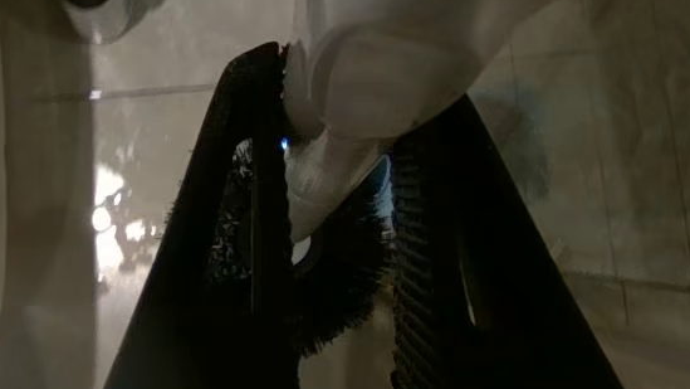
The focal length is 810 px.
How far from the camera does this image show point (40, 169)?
754 mm

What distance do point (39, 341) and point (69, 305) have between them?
0.043 metres

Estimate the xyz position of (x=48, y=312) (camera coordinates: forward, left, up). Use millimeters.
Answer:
(750, 278, -111)

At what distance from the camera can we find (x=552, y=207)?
32.92 inches

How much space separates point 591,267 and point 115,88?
1.645ft

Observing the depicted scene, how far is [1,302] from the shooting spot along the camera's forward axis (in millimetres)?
742

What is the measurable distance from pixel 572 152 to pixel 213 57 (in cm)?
37.2

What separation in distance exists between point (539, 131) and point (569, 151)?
3.6 cm

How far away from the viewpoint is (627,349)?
33.23 inches

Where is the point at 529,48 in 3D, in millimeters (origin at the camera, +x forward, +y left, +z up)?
(838, -185, 149)

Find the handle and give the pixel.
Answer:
(378, 77)

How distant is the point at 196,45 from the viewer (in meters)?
0.790

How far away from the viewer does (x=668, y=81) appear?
2.834 ft

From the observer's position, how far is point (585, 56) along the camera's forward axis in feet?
2.785

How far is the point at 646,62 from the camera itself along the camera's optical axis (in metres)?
0.861
